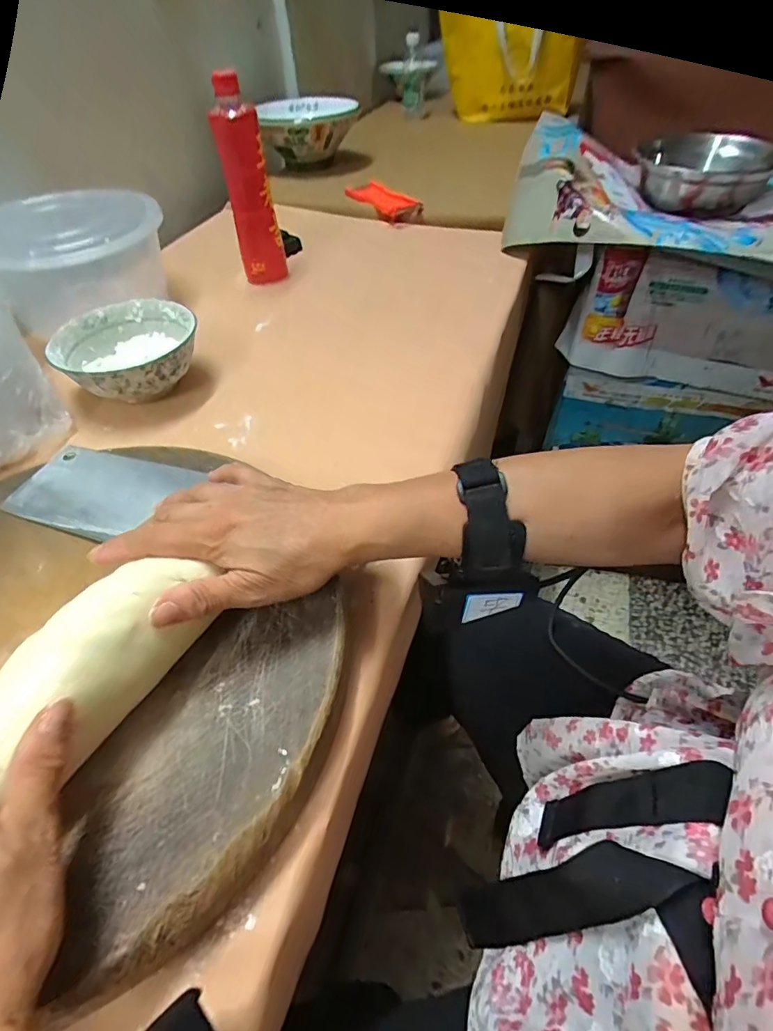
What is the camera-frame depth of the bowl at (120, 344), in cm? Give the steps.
Opposite edges: (44, 352), (193, 352)
Real size across the view ≈ 16.2 cm
Size in the image = 193 − 44 = 149 px
Focal length ≈ 490 px
Depth = focal length × real size / size in the image = 490 × 16.2 / 149 = 53.3 cm
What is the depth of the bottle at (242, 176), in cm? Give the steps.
Opposite edges: (221, 69), (272, 283)
Real size across the view ≈ 29.2 cm
Size in the image = √((272 − 221)² + (283 − 69)²) = 220 px
Depth = focal length × real size / size in the image = 490 × 29.2 / 220 = 65.0 cm
